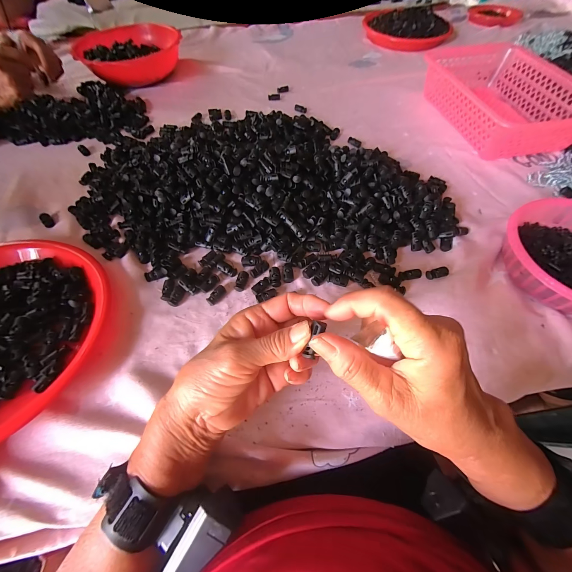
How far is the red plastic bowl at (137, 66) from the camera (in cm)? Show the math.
Edges: (71, 54), (179, 54)
Real size ≈ 25.5 cm
Size in the image = 179 - 71 = 108 px
Focal length ≈ 260 px
Depth = focal length * real size / size in the image = 260 * 25.5 / 108 = 61.4 cm
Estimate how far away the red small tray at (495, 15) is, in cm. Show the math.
Edges: (467, 15), (523, 15)
Real size ≈ 17.3 cm
Size in the image = 523 - 467 = 56 px
Depth = focal length * real size / size in the image = 260 * 17.3 / 56 = 80.3 cm
